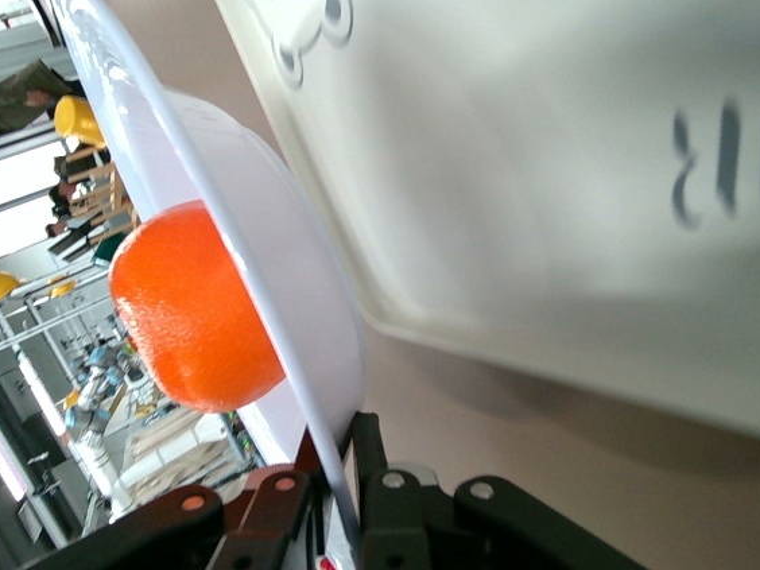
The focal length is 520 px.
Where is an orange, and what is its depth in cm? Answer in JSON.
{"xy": [179, 293], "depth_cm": 14.0}
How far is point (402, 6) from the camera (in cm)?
19.4
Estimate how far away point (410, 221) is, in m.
0.260
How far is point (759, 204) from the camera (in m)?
0.121
